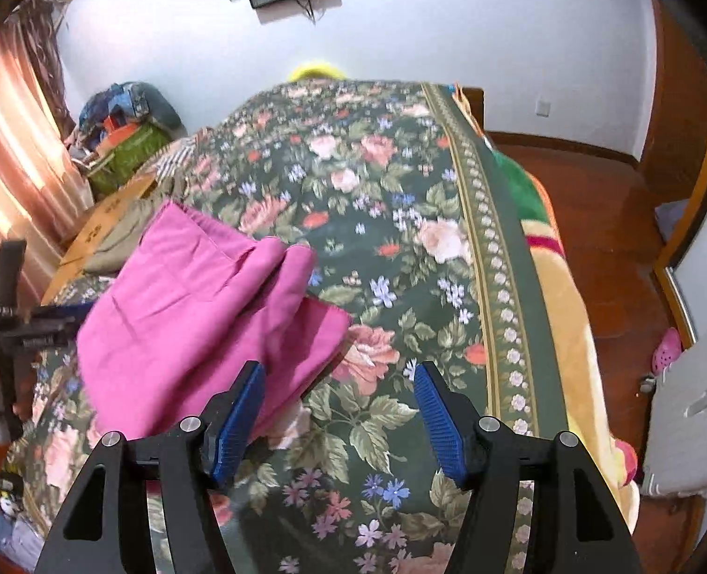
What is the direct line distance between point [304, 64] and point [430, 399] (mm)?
1592 mm
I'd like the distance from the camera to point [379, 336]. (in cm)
19.2 cm
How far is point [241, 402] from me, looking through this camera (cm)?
8.2 cm
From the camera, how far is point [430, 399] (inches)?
3.7 in
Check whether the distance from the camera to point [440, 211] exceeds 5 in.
Yes
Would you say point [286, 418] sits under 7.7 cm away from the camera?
No
